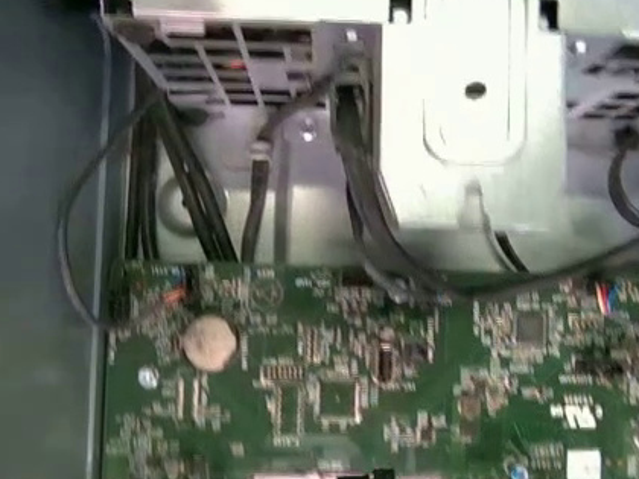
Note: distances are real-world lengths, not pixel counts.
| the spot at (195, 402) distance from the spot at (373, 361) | 7.0 centimeters. |
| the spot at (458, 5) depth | 15.5 centimeters. |
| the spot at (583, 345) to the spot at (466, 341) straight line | 4.6 centimeters. |
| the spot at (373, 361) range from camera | 23.1 centimeters. |
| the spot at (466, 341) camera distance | 23.2 centimeters. |
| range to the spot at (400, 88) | 15.4 centimeters. |
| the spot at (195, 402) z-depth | 23.0 centimeters. |
